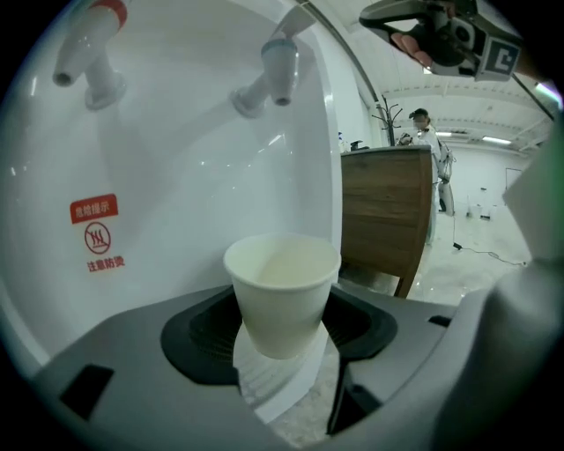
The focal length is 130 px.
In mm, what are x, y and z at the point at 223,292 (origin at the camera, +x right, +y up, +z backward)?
(-35, -41, -69)

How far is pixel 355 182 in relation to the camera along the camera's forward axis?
0.547m

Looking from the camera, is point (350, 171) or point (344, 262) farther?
point (344, 262)

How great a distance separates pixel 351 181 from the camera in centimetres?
56.1

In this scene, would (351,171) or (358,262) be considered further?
(358,262)

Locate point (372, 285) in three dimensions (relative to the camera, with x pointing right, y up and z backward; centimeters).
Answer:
(56.8, -39.3, -70.8)

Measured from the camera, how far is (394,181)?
0.428 m

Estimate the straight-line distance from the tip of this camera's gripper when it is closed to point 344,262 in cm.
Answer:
78.0

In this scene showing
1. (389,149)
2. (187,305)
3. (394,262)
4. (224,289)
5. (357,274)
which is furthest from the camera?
(357,274)

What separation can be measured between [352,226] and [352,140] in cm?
73.4

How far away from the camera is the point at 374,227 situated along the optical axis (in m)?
0.541

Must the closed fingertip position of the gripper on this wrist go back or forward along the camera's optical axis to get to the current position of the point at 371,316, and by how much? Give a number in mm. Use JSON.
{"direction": "back", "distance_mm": 65}

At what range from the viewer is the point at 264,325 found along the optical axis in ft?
0.201

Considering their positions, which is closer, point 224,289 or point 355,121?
point 224,289

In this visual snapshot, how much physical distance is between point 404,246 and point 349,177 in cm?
39.6

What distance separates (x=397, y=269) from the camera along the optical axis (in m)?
0.497

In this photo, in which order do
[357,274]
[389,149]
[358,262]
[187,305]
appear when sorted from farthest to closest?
[357,274] > [358,262] > [389,149] > [187,305]

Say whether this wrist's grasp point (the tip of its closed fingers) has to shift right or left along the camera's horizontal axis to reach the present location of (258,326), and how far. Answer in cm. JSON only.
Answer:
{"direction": "left", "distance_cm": 2.2}

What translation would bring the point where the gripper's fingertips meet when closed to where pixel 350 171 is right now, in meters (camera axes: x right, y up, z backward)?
(0.301, 0.296, -0.438)

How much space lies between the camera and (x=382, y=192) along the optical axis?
47.4cm

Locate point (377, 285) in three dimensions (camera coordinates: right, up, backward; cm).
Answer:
(60.3, -39.3, -69.7)

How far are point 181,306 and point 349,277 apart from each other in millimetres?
952

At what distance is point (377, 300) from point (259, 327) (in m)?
0.065

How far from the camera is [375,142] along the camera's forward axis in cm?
136.8

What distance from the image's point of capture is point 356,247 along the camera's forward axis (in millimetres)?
635

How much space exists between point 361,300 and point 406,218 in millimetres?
600

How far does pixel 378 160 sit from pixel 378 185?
0.103 metres
